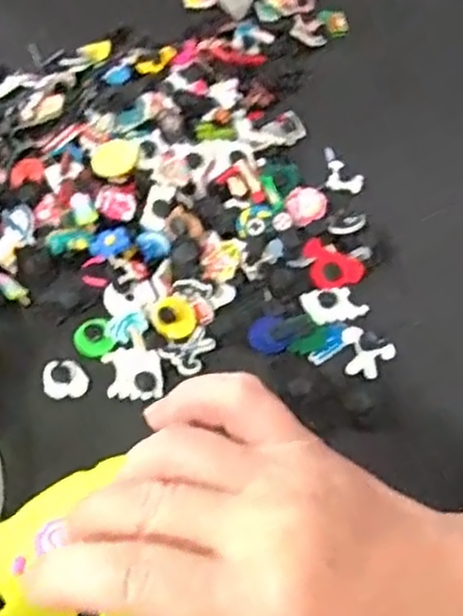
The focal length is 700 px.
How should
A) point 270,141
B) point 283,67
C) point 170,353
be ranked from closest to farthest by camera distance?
point 170,353 → point 270,141 → point 283,67

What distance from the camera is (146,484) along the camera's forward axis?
20.6 cm

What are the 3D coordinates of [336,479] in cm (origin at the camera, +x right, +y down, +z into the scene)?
(3.1, 5.2, 21.2)

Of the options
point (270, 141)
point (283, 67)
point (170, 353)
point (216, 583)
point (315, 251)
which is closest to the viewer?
point (216, 583)

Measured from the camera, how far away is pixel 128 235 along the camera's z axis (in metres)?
0.425

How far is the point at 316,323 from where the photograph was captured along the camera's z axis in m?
0.407

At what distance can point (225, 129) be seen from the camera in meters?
0.485

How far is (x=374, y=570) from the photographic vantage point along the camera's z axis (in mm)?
190

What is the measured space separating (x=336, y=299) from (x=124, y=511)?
0.236 meters

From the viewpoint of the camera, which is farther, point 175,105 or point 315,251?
point 175,105

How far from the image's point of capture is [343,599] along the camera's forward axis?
0.182 m

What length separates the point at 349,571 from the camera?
0.186 meters

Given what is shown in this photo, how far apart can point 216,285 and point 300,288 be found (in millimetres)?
53

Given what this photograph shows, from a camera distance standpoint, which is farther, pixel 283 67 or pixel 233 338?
pixel 283 67

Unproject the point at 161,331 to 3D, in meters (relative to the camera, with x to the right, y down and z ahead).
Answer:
(-0.040, 0.013, 0.397)

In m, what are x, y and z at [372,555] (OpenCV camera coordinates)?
(0.038, 0.068, 0.193)

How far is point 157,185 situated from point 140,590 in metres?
0.303

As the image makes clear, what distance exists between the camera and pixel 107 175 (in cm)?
45.2

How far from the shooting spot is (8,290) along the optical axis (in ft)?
1.348

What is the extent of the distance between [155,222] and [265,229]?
0.067 m

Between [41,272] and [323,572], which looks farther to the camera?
[41,272]

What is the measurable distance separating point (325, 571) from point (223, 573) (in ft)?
0.088

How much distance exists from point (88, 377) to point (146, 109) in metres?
0.208
